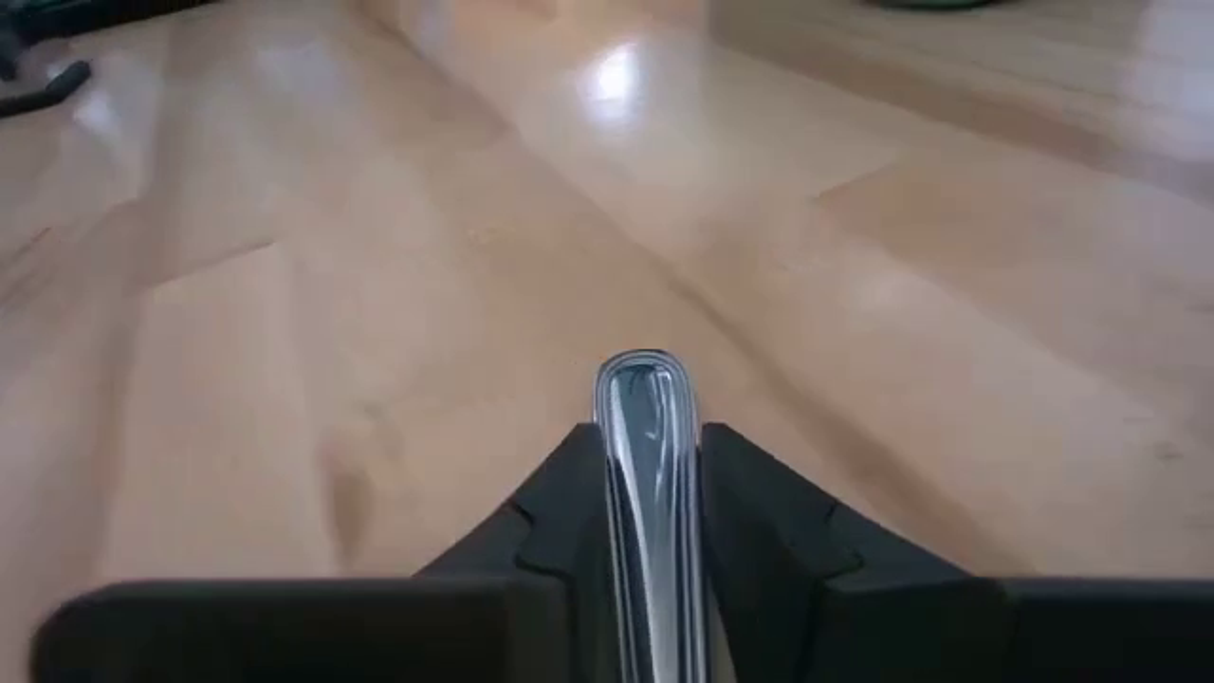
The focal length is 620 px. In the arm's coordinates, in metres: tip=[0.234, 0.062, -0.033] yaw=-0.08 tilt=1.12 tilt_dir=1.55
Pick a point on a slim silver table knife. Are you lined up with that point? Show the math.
Slim silver table knife: pixel (647, 456)
Going straight down, the gripper lands at: (661, 449)
Error right in the picture ≈ -0.002 m
Error up in the picture ≈ -0.008 m
Picture right, in the arm's axes = (cos(yaw), sin(yaw)) = (cos(-0.08), sin(-0.08)) = (0.997, -0.080)
Picture up, in the arm's axes = (-sin(yaw), cos(yaw)) = (0.080, 0.997)
Move = error right × picture right + error up × picture up = -0.002 × (0.997, -0.080) + (-0.008) × (0.080, 0.997) = (-0.003, -0.008) m
Goal = tip + move = (0.234, 0.062) + (-0.003, -0.008) = (0.231, 0.054) m
Length of the move = √((-0.003)² + (-0.008)²) = 0.009 m
Lined up (within 0.02 m)? 0.009 < 0.02, so yes
